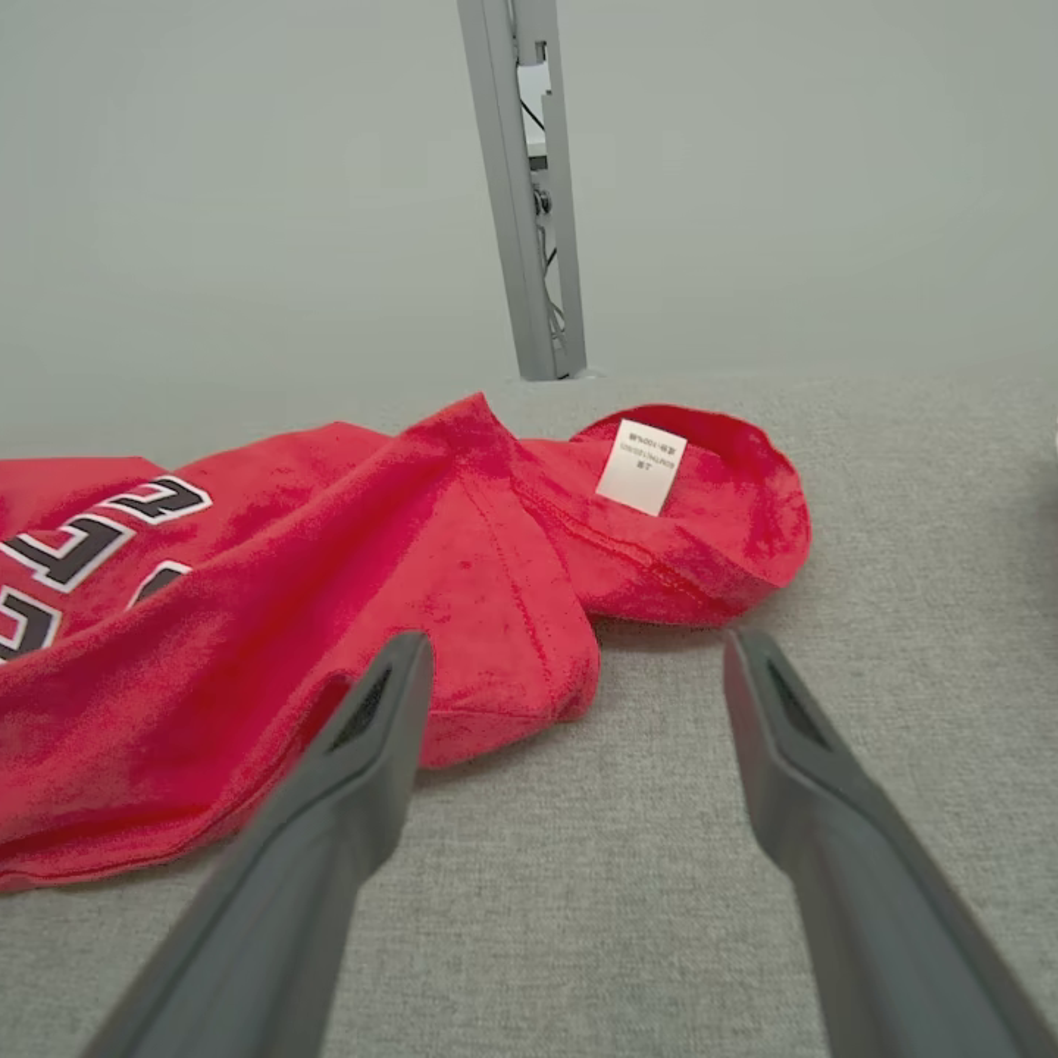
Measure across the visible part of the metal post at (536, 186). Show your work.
Physical size: about 7.0 cm
Endpoints: (489, 192), (571, 182)
Size in the image = sqrt((571 - 489)^2 + (192 - 182)^2) = 83 px
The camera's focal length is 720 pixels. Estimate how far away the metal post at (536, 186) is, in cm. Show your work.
Distance from the camera = focal length * physical size / size in the image = 720 * 7.0 / 83 = 60.7 cm
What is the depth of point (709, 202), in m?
0.61
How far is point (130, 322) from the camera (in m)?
0.71
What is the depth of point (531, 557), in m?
0.22
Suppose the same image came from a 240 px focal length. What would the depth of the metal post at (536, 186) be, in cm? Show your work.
Distance from the camera = focal length * physical size / size in the image = 240 * 7.0 / 83 = 20.2 cm
